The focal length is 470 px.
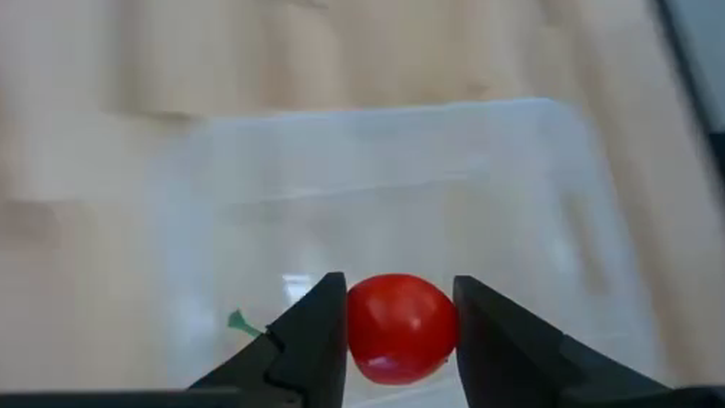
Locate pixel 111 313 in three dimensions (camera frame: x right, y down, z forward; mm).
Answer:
(-121, 53, 222)

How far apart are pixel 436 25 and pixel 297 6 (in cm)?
9.5

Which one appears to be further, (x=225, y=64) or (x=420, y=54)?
(x=420, y=54)

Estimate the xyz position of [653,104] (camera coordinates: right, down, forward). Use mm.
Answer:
(223, -76, 360)

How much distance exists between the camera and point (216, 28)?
10.93 inches

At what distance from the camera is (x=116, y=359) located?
0.711 feet

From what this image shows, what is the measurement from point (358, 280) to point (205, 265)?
8.2 centimetres

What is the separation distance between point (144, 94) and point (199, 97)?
2.9 centimetres

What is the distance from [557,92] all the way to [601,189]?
0.247 ft

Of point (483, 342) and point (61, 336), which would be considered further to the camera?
point (61, 336)

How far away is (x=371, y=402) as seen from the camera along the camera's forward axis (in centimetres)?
24.3

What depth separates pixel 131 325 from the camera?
0.730 ft

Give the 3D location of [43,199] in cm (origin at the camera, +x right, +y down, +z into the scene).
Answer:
(-15.8, -0.2, 22.7)

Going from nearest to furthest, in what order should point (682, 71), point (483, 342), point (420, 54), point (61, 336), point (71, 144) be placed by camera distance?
point (483, 342)
point (61, 336)
point (71, 144)
point (420, 54)
point (682, 71)

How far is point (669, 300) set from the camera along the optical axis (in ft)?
1.029

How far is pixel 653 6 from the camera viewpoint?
39.1 centimetres

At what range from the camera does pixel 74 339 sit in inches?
8.44

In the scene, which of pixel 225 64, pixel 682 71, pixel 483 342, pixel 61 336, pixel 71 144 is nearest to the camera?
pixel 483 342

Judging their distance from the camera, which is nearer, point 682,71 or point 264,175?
point 264,175

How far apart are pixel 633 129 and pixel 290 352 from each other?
359 millimetres

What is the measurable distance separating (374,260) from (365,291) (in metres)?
0.169

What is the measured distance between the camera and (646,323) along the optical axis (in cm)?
30.4

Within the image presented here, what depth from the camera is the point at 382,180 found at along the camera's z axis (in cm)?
28.0
